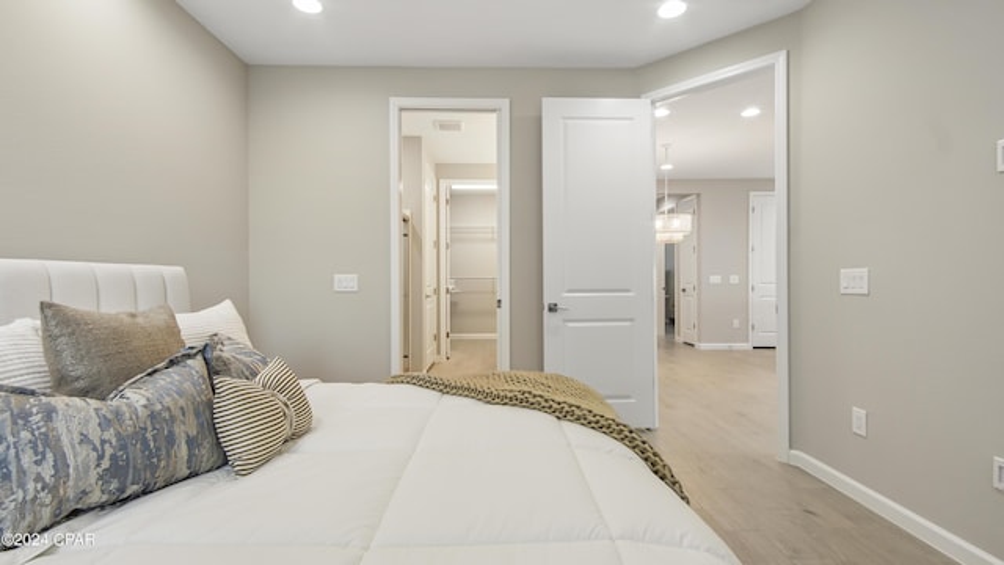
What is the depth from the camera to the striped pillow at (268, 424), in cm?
105.2
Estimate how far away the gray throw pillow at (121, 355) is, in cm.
107.7
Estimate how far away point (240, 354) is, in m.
1.255
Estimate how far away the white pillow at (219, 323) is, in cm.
176.5
